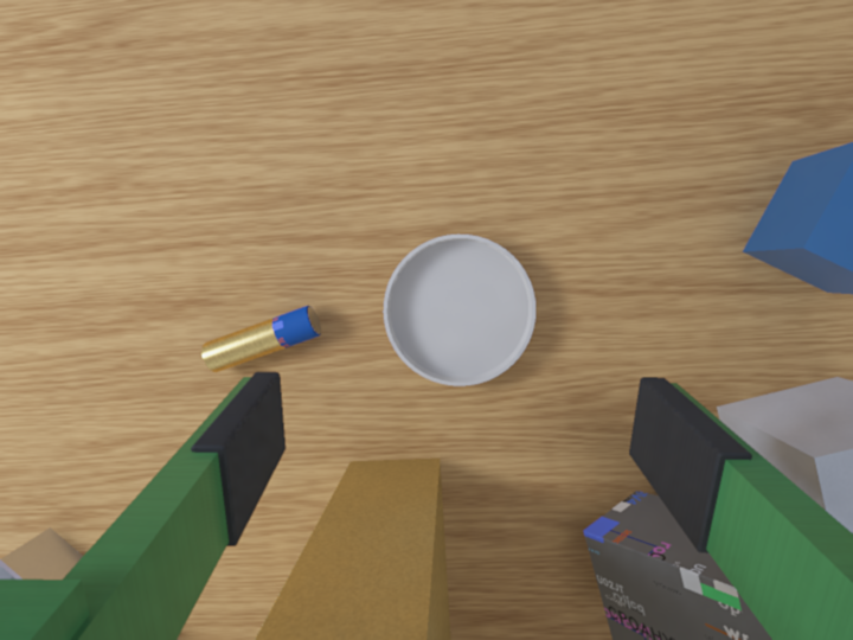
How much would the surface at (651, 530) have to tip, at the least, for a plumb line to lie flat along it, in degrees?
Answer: 0°
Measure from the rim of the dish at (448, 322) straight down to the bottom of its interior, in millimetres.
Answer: 8 mm
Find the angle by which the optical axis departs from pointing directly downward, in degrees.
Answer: 7°
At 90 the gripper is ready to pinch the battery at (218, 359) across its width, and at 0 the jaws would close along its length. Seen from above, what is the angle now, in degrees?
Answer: 21°
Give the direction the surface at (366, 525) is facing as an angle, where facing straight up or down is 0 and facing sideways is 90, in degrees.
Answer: 90°
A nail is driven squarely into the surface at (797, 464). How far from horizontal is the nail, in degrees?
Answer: 0°
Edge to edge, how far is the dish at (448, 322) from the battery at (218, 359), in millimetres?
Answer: 30 mm
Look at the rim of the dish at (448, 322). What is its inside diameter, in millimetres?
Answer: 61 mm
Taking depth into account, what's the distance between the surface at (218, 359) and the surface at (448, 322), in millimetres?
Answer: 100 mm
